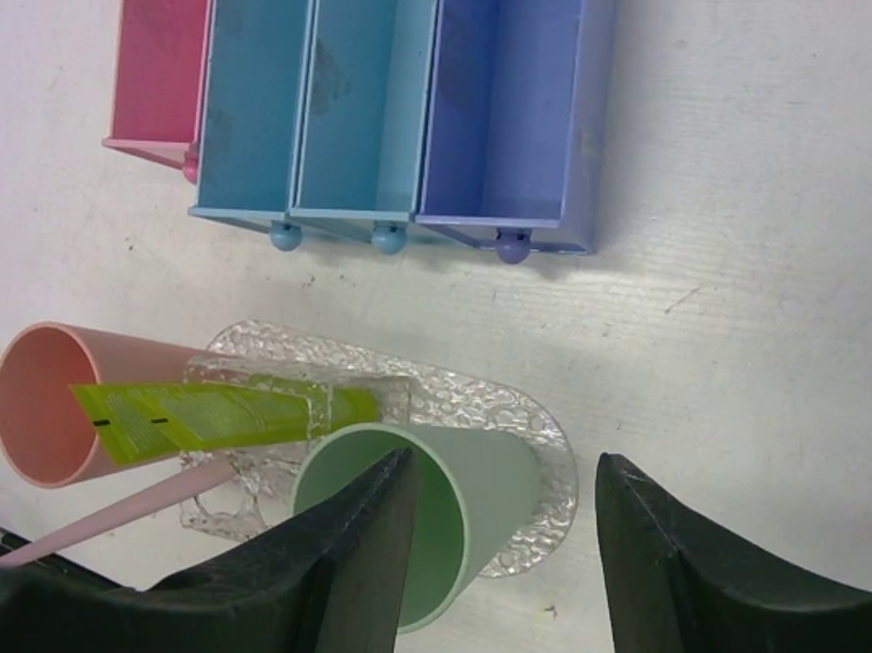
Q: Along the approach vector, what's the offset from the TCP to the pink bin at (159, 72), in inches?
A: 13.1 in
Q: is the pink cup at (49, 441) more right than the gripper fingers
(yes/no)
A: No
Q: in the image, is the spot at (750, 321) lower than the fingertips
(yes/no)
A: No
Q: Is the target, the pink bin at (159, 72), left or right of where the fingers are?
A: Left
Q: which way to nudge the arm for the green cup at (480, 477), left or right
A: Left
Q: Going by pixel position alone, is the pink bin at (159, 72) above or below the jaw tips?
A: Above
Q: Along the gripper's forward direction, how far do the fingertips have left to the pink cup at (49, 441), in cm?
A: 12.8 cm
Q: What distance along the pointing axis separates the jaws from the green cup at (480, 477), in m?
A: 0.064 m
